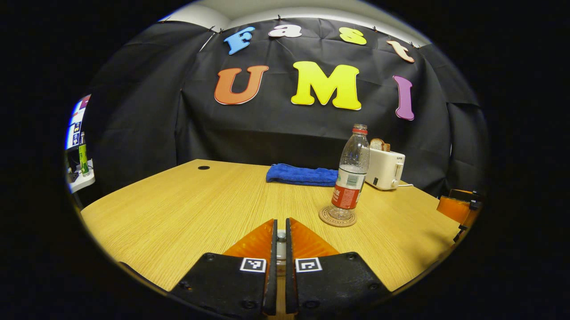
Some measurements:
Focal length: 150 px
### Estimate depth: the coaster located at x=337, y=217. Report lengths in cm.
26.6

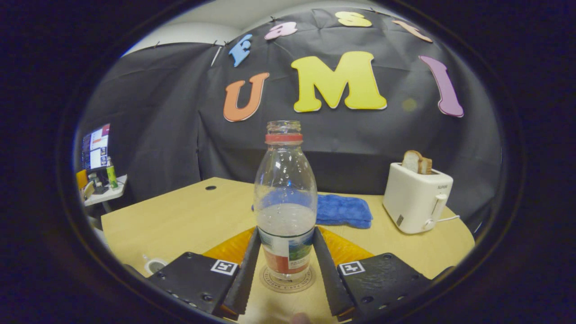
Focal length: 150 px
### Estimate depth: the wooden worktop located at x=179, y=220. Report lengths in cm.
33.5

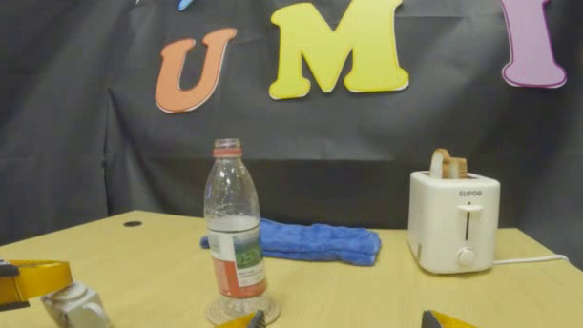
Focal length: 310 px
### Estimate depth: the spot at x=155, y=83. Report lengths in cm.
106.1

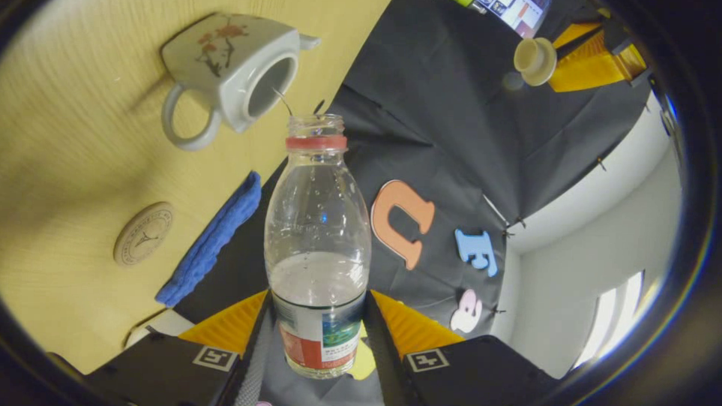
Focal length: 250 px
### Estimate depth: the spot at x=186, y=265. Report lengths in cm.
32.0

